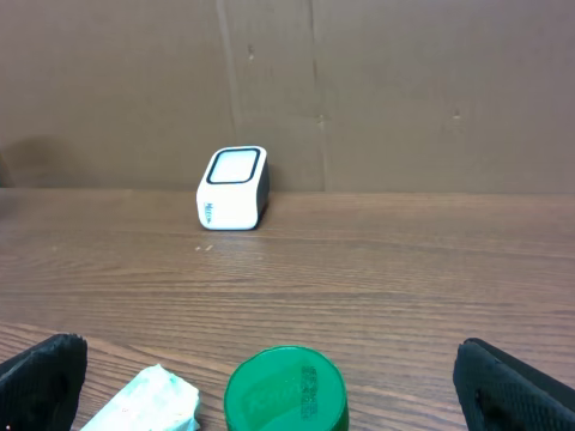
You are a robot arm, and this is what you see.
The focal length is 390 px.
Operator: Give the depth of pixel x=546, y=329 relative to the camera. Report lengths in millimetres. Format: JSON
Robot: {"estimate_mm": 338}
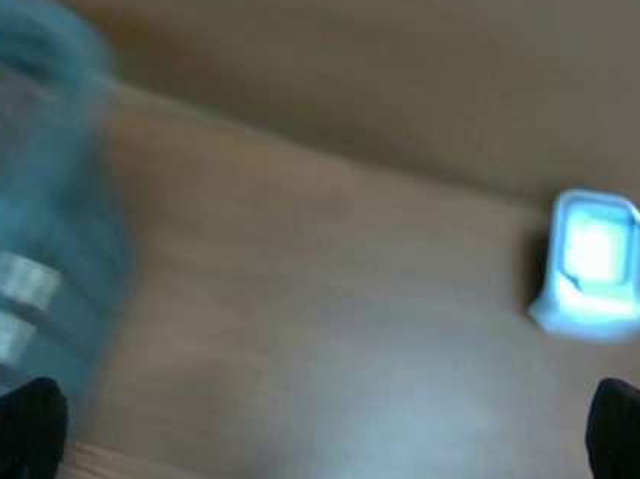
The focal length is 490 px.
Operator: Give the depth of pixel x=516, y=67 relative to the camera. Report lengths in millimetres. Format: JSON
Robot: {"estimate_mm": 441}
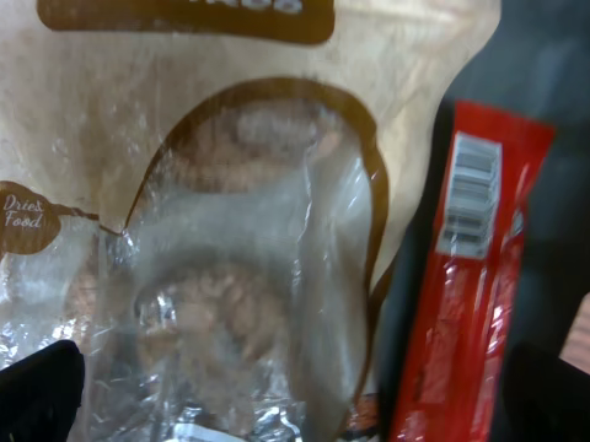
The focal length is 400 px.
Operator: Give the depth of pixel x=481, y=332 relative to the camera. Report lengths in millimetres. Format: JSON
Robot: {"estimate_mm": 121}
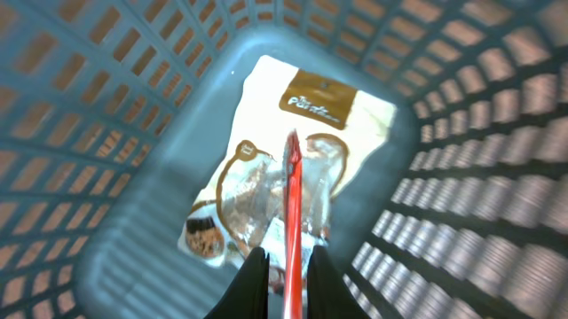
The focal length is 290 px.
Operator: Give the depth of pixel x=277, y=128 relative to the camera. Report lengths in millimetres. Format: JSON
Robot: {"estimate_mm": 309}
